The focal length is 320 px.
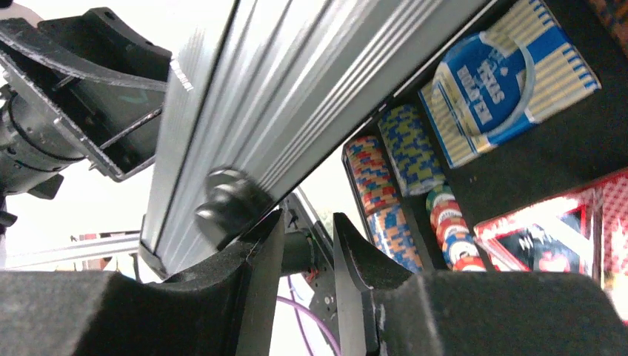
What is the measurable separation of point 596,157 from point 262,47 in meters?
0.17

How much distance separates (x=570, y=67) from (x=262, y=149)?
0.538ft

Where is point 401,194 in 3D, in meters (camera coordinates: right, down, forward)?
(0.065, 0.014, 0.255)

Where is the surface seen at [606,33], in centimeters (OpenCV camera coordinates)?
(13.9, -6.9, 15.5)

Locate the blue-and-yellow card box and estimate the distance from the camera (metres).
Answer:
(512,74), 0.181 metres

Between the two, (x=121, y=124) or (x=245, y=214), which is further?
(x=121, y=124)

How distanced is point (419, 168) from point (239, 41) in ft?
0.61

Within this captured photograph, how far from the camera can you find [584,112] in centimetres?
16.3

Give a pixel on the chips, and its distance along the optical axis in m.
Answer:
(376,175), 0.285 m

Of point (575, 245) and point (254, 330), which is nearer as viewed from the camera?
point (254, 330)

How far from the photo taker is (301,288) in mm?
527

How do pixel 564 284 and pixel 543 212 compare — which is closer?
pixel 564 284

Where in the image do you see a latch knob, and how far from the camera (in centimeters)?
[229, 200], 11.0 centimeters

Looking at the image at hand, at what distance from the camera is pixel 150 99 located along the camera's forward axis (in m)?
0.19

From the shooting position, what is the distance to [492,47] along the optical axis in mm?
190

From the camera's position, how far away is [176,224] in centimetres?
15.6

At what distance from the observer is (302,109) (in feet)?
0.28

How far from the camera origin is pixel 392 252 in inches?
10.48

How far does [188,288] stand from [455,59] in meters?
0.21

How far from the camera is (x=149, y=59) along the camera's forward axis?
0.24 m
